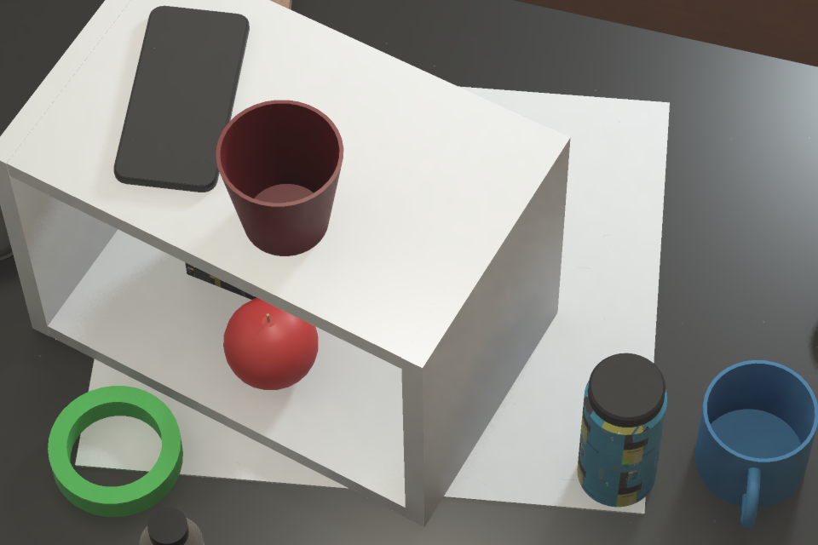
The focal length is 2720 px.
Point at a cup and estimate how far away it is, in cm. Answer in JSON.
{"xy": [281, 170], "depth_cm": 198.7}
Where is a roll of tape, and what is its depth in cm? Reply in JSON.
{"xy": [102, 409], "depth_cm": 218.7}
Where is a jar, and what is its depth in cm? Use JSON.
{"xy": [621, 429], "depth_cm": 204.1}
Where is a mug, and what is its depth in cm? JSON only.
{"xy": [756, 435], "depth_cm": 218.4}
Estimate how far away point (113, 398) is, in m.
2.182
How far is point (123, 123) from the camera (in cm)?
203.2
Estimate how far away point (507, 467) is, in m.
2.173
